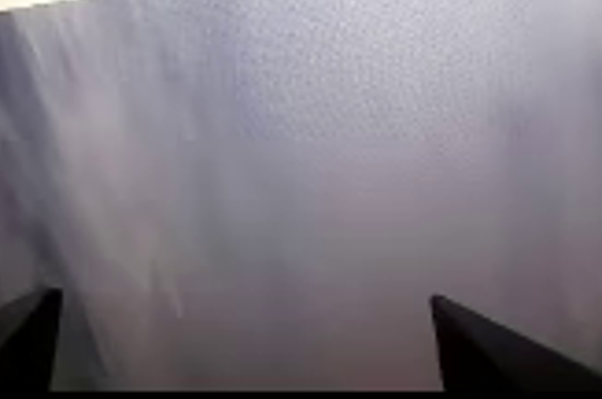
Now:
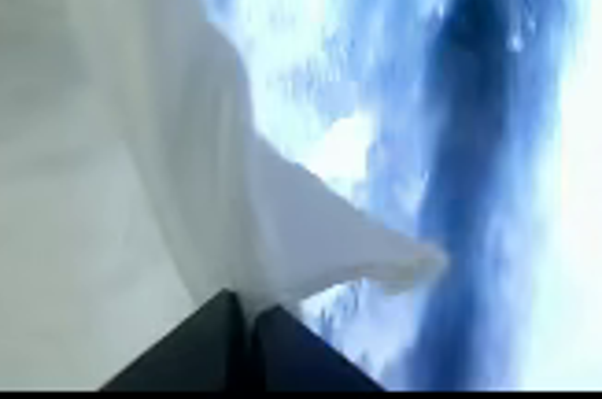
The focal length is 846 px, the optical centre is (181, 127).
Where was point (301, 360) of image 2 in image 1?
on the gripper
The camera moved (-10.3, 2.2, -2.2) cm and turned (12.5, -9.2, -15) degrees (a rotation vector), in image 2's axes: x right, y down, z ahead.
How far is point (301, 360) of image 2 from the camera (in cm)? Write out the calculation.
Match in image 1: it moves with the camera, so can't triangulate
Depth: about 14.8 cm
